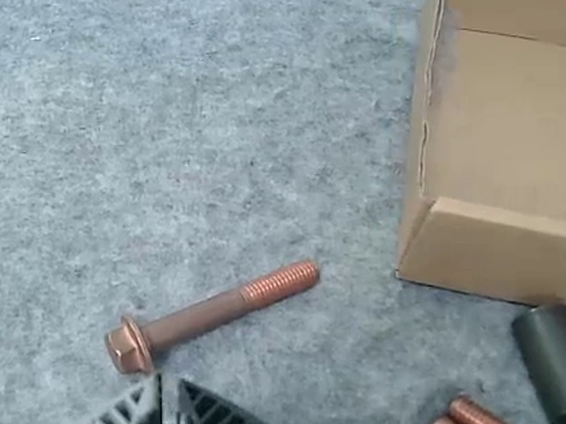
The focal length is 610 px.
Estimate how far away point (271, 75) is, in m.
0.256
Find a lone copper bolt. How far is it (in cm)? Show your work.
Position in the image: (207, 315)
Endpoints: (109, 353), (304, 291)
Span in pixels = √((304 - 109)² + (353 - 291)²) = 205 px
Physical span ≈ 6.5 cm
Distance = focal length × physical span / span in pixels = 610 × 6.5 / 205 = 19.3 cm
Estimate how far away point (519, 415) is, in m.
0.181
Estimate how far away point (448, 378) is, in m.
0.186
